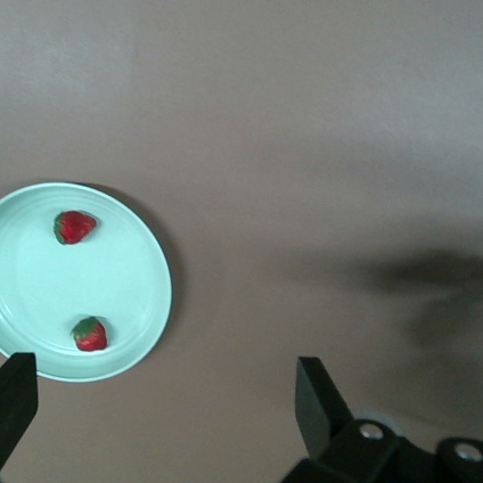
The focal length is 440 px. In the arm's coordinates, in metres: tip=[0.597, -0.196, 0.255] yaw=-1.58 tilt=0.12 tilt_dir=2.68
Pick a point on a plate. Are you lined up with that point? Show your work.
Plate: pixel (31, 289)
Going straight down, the gripper lands at: (198, 227)
Offset right in the picture ≈ -0.169 m
Offset up in the picture ≈ -0.064 m
Picture right, in the arm's axes = (cos(yaw), sin(yaw)) = (cos(-1.58), sin(-1.58)) = (-0.009, -1.000)
Picture up, in the arm's axes = (-sin(yaw), cos(yaw)) = (1.000, -0.009)
Move = offset right · picture right + offset up · picture up = -0.169 · (-0.009, -1.000) + (-0.064) · (1.000, -0.009) = (-0.062, 0.170) m
Goal = tip + move = (0.597, -0.196) + (-0.062, 0.170) = (0.535, -0.026) m
Length of the move = √((-0.062)² + 0.170²) = 0.181 m
Lined up (within 0.02 m)? 0.181 ≥ 0.02, so no
